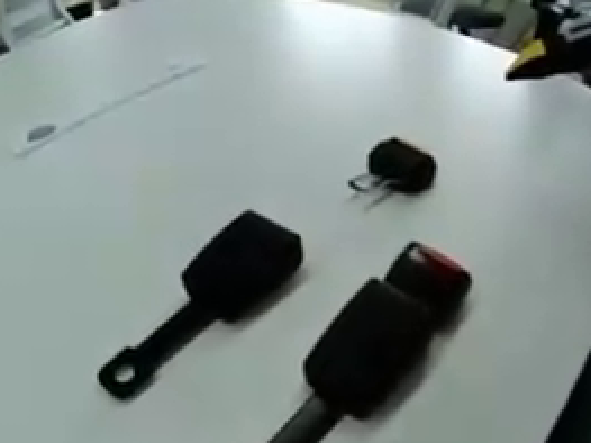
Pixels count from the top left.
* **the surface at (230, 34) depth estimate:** 78.2cm.
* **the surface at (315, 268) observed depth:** 34.6cm.
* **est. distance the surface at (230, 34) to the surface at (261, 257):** 58.9cm.
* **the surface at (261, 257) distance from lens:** 31.5cm.
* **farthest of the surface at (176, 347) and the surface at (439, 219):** The surface at (439, 219).
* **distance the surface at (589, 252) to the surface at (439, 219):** 14.7cm.
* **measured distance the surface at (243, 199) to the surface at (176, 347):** 15.9cm.
